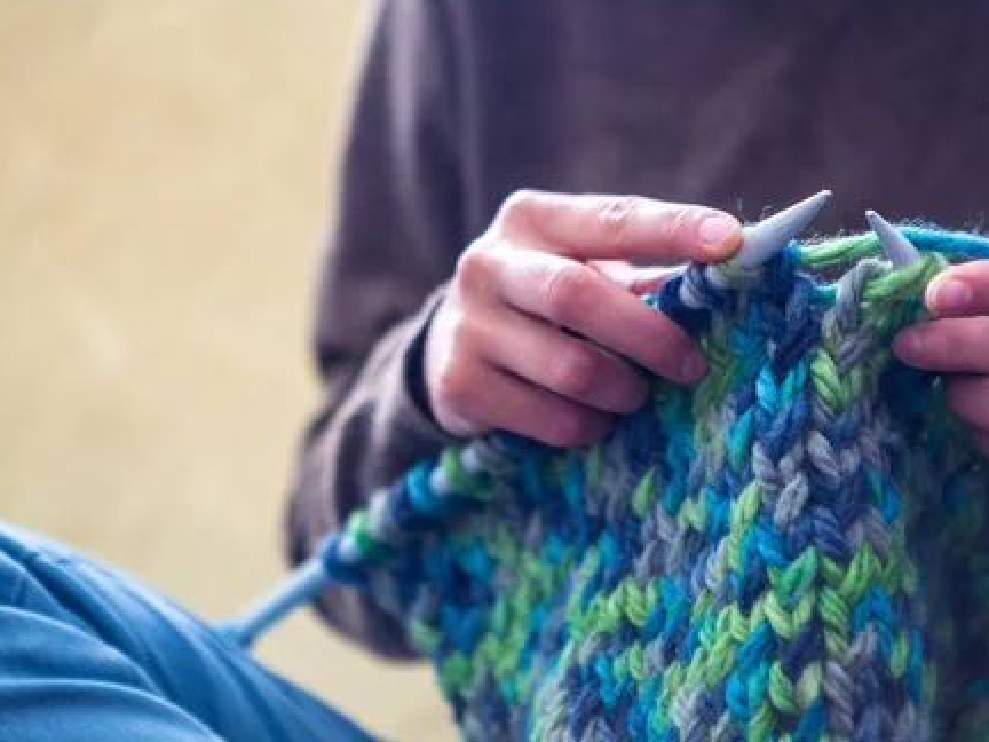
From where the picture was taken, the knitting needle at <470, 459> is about 76 centimetres away.
